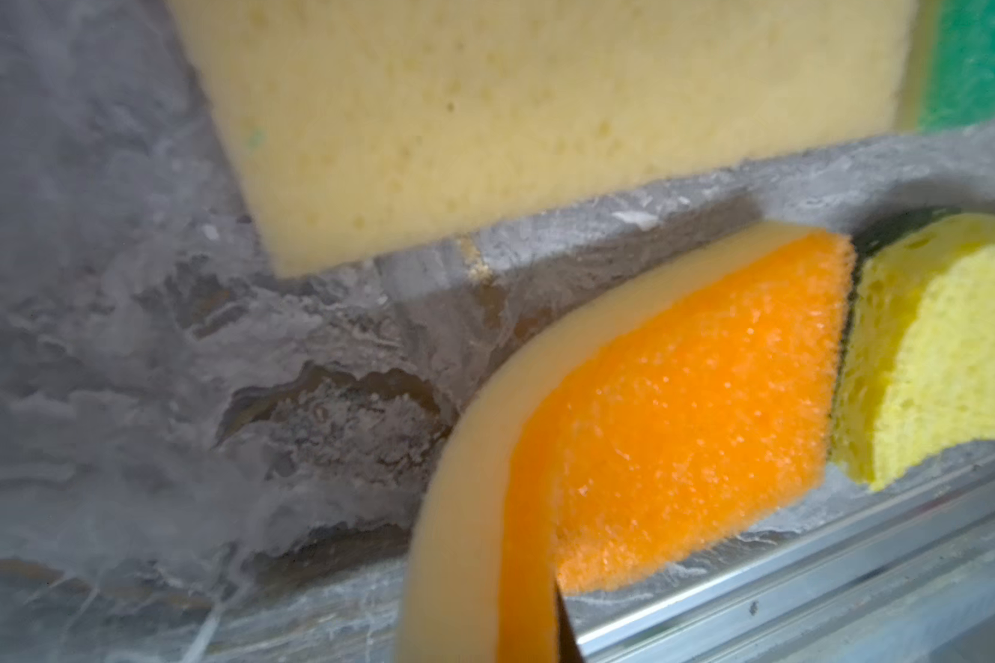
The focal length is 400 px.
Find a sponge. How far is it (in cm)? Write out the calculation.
Location: (969, 357)
Edges: (963, 213), (963, 441)
Apparent span = 441 - 213 = 228 px
Actual span ≈ 6.5 cm
Distance from the camera = focal length × actual span / apparent span = 400 × 6.5 / 228 = 11.4 cm
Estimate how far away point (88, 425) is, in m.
0.073
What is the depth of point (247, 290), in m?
0.074
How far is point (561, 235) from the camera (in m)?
0.088
